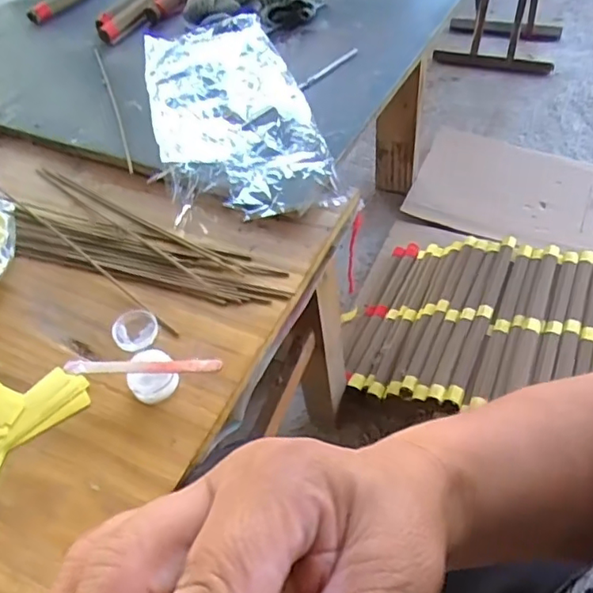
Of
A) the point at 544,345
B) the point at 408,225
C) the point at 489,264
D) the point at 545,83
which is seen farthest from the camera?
the point at 545,83

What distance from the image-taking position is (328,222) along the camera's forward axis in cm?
56.8

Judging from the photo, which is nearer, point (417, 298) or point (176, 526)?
point (176, 526)

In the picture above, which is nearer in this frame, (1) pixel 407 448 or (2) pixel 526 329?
(1) pixel 407 448

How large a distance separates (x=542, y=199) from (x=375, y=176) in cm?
33.5

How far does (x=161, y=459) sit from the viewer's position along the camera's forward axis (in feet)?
1.42

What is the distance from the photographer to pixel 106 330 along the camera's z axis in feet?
1.67

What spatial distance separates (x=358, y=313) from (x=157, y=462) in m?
0.62

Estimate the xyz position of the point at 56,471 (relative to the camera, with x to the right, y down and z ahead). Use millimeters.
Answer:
(-174, 127, 430)

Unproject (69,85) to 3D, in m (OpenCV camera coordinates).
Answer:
(-0.303, -0.281, 0.768)

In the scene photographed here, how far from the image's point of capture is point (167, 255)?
0.55 m

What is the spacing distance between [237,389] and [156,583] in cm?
33.0

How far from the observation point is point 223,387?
0.46 meters

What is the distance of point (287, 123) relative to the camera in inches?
24.76

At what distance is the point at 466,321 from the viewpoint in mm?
827

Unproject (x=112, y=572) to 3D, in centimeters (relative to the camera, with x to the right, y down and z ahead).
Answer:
(-4.1, 6.1, 13.1)

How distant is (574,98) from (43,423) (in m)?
1.39

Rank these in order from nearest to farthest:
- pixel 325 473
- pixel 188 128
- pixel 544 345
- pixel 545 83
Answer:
1. pixel 325 473
2. pixel 188 128
3. pixel 544 345
4. pixel 545 83

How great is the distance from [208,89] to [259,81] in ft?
0.20

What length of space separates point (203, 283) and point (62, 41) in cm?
57.4

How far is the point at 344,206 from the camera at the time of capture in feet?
1.90

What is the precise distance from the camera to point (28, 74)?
2.626ft

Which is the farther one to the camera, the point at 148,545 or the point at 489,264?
the point at 489,264
